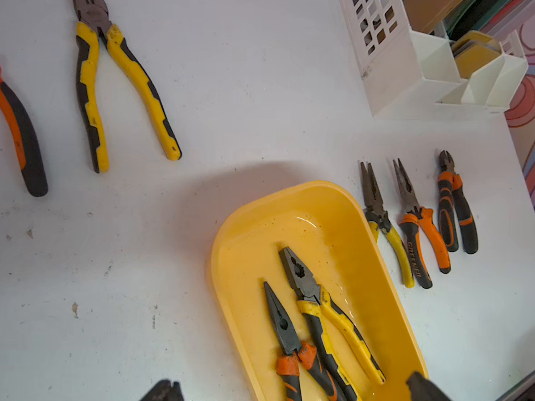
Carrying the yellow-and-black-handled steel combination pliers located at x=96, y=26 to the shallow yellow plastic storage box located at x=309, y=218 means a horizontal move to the right in the frame.
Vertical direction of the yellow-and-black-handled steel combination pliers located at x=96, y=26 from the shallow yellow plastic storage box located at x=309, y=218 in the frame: up
